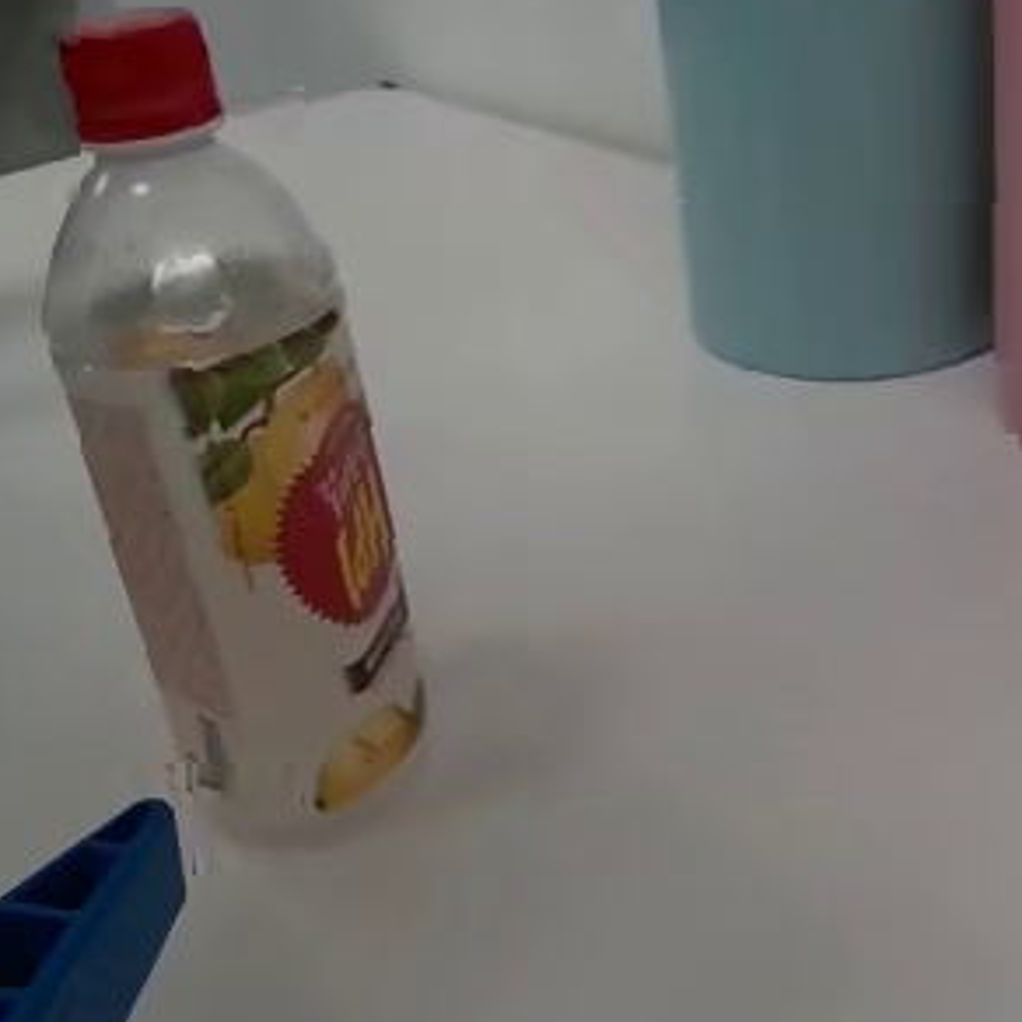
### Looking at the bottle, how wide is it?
6.4 cm.

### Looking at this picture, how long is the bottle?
20.2 cm.

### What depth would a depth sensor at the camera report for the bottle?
30.0 cm.

